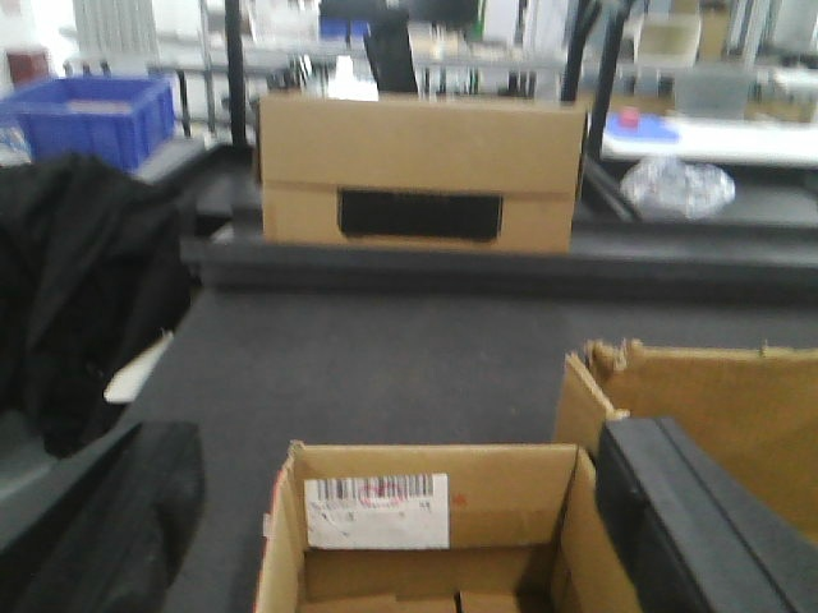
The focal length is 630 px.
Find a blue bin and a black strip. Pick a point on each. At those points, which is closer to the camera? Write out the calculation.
Blue bin: pixel (88, 115), depth ≈ 136.3 cm
Black strip: pixel (421, 216), depth ≈ 92.0 cm
Comparison: 92.0 < 136.3
Answer: black strip
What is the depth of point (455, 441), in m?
0.659
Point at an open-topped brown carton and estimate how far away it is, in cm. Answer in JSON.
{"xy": [511, 492], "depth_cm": 44.3}
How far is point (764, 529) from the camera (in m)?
0.077
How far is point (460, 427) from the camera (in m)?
0.680
